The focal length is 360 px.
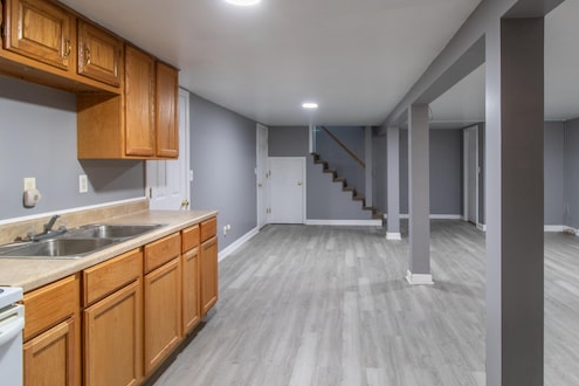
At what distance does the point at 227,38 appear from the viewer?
2439mm

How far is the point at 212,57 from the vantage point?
2.91 meters

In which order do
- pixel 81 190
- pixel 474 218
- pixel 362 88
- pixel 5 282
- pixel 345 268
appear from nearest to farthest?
pixel 5 282
pixel 81 190
pixel 362 88
pixel 345 268
pixel 474 218

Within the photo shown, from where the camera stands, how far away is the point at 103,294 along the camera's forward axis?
1.79 meters

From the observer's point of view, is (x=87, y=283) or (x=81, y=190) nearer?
(x=87, y=283)

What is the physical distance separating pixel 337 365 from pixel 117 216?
1.98 m

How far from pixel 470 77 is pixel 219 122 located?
334 cm

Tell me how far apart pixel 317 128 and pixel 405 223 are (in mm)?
3179

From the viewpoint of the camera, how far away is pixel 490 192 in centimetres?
171

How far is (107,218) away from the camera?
111 inches

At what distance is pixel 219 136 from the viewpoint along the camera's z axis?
5.26 m

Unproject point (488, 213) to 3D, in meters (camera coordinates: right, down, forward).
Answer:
(1.00, 0.10, 1.74)

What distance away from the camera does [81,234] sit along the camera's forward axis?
2349 millimetres

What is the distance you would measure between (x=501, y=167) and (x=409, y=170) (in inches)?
96.1

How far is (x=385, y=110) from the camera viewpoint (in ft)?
17.5

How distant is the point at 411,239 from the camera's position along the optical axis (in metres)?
4.02

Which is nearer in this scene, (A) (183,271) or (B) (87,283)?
(B) (87,283)

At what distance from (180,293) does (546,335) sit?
9.21 feet

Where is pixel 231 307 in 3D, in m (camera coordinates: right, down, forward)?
(-0.54, 1.07, 3.53)

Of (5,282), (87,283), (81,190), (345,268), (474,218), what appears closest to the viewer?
(5,282)

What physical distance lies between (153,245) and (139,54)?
4.70 feet

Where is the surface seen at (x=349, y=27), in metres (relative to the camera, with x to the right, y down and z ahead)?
(0.37, -1.03, 2.18)

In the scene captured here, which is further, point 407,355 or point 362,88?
point 362,88
